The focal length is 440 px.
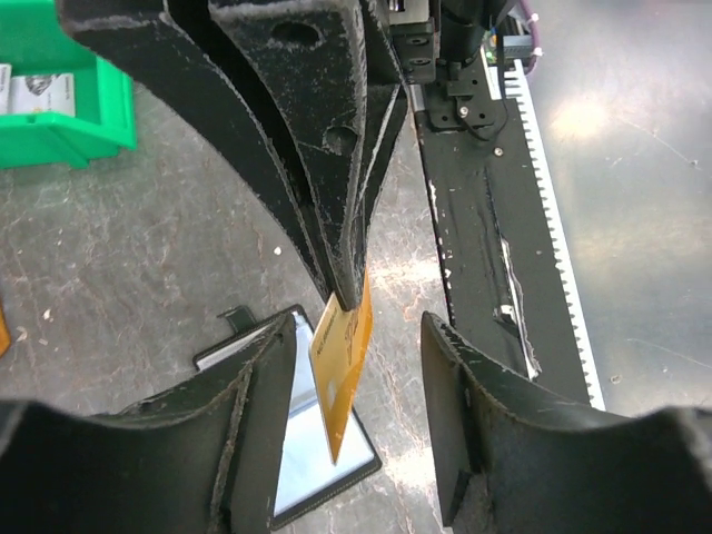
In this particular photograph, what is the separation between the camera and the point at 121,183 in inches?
15.92

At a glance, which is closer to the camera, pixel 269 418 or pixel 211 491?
pixel 211 491

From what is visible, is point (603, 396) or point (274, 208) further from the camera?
point (603, 396)

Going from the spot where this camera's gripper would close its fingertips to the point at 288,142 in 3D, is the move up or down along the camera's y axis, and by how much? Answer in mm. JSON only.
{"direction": "up", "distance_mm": 51}

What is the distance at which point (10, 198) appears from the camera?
39.1cm

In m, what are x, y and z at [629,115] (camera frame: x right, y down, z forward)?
(0.293, -0.169, 0.475)

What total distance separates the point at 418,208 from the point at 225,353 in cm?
22.4

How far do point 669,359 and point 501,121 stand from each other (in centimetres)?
28.7

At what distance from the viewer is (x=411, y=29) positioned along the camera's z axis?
10.9 centimetres

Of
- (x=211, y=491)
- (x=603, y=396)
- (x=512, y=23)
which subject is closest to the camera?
(x=211, y=491)

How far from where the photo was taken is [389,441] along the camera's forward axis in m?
0.376

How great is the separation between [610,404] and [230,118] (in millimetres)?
429

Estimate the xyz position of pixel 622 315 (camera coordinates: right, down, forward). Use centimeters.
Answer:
(25.2, 4.6, 42.0)

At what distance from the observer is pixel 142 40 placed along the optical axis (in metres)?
0.074

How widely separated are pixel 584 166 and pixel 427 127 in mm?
171

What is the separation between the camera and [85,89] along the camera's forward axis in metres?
0.417

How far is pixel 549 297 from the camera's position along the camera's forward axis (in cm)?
41.6

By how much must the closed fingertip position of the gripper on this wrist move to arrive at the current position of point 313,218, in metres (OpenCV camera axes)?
(-0.012, -0.034, -0.022)

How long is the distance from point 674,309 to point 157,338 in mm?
490

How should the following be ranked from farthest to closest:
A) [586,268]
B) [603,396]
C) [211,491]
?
1. [586,268]
2. [603,396]
3. [211,491]

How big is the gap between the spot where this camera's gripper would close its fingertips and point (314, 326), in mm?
249

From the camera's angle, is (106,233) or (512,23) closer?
(106,233)

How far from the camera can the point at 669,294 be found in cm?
43.0

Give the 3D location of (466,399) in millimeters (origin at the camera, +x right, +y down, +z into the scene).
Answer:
(20, 26, 85)

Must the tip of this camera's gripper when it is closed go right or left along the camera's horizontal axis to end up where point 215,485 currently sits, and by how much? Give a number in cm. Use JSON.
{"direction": "left", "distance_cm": 2.1}

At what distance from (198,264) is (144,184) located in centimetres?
9.5

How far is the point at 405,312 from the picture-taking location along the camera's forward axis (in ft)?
1.324
